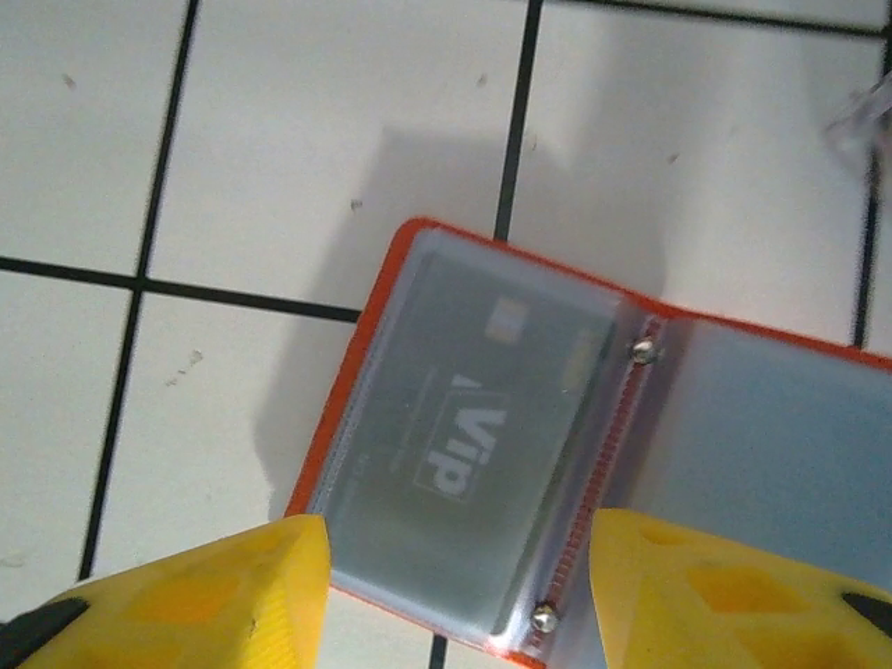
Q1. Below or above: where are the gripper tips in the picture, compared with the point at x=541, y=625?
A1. In the picture, the gripper tips are above the point at x=541, y=625.

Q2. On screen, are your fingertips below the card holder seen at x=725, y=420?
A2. Yes.

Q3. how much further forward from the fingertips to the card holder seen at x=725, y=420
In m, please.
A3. Estimated 0.043 m.

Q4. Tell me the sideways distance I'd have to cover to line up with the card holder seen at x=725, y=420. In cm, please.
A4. Just about 6.6 cm to the right.

